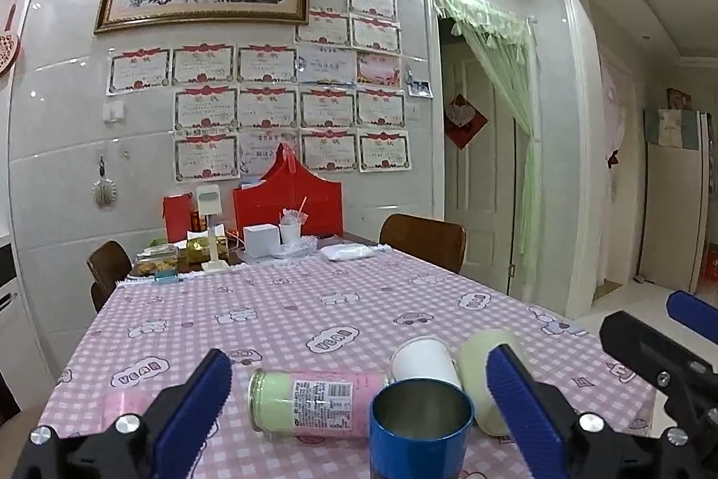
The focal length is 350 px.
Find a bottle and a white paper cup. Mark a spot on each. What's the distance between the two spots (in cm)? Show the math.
Bottle: at (314, 403), depth ~ 28.8 cm
White paper cup: at (424, 360), depth ~ 34.4 cm
Difference across the image ~ 11.0 cm
Depth difference = 34.4 - 28.8 = 5.6 cm
Total distance = sqrt(difference across the image**2 + depth difference**2) = sqrt(11.0**2 + 5.6**2) = 12.3 cm
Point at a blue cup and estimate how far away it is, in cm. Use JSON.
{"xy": [420, 453], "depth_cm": 17.3}
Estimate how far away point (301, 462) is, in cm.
27.8
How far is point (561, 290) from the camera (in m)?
2.118
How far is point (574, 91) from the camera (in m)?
1.743
